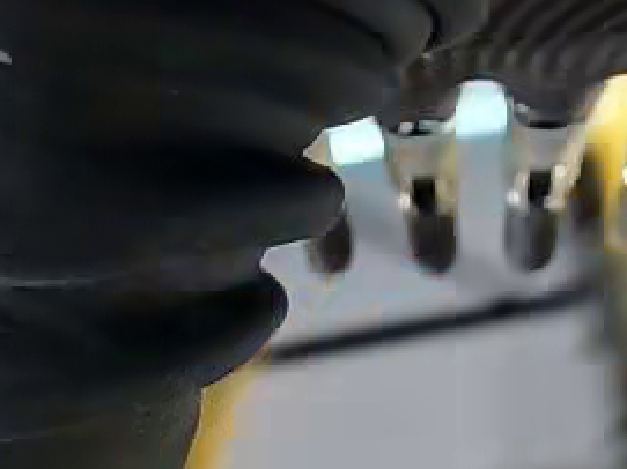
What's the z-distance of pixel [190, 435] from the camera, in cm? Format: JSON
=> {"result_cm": 7.3}
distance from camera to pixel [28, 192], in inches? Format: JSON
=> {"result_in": 2.0}
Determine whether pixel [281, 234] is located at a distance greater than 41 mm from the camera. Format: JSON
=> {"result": true}
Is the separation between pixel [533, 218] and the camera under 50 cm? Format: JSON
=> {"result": true}
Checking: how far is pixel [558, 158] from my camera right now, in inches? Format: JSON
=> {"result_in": 7.3}
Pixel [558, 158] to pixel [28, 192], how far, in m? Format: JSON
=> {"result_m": 0.160}
